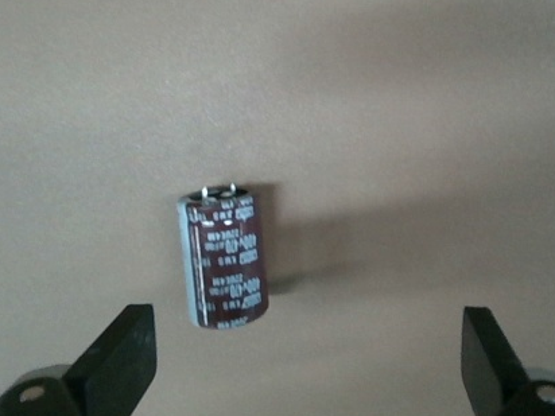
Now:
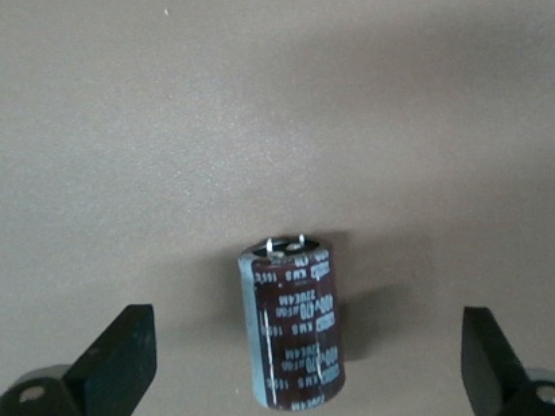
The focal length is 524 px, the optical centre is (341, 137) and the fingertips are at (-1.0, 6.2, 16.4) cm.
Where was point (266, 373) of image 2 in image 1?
[197, 298]
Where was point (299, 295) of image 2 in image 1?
[225, 233]
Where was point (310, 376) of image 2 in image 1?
[233, 300]
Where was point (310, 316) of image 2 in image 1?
[234, 251]
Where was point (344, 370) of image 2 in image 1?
[267, 298]
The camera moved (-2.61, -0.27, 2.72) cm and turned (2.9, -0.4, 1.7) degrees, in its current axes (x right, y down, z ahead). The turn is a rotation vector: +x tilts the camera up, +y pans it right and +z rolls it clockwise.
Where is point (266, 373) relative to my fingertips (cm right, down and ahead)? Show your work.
In image 1: (197, 298)
Lens distortion: small
Without the rotation = (197, 298) rotated by (-2.9, 0.4, -1.7) degrees = (204, 331)
Parallax in x = 204 - 266 = -62 px
Pixels from centre = 204 - 341 = -137 px
Depth = (focal length × move right - pixels from centre × move ahead) / parallax = (524 × (-2.61) - (-137) × 2.72) / (-62) = (-1367.64 - (-372.64)) / (-62) = -995 / (-62) = 16.0 cm
Right of the camera = (x - centre x) × depth / focal length = (266 - 341) × 16.0 / 524 = -2.3 cm
Down from the camera = (y - centre y) × depth / focal length = (373 - 137) × 16.0 / 524 = 7.2 cm
Offset = (right, down, depth) - fingertips = (-2.3, 7.2, 16.0) - (-1.0, 6.2, 16.4) = (-1.3, 1.0, -0.4) cm
Between the fingers? maybe
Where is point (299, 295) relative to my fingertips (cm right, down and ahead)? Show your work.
In image 1: (225, 233)
Lens distortion: small
Without the rotation = (225, 233) rotated by (-2.9, 0.4, -1.7) degrees = (231, 264)
Parallax in x = 231 - 299 = -68 px
Pixels from centre = 231 - 341 = -110 px
Depth = (focal length × move right - pixels from centre × move ahead) / parallax = (524 × (-2.61) - (-110) × 2.72) / (-68) = (-1367.64 - (-299.2)) / (-68) = -1068.44 / (-68) = 15.7 cm
Right of the camera = (x - centre x) × depth / focal length = (299 - 341) × 15.7 / 524 = -1.3 cm
Down from the camera = (y - centre y) × depth / focal length = (295 - 137) × 15.7 / 524 = 4.7 cm
Offset = (right, down, depth) - fingertips = (-1.3, 4.7, 15.7) - (-1.0, 6.2, 16.4) = (-0.3, -1.5, -0.7) cm
Between the fingers? maybe
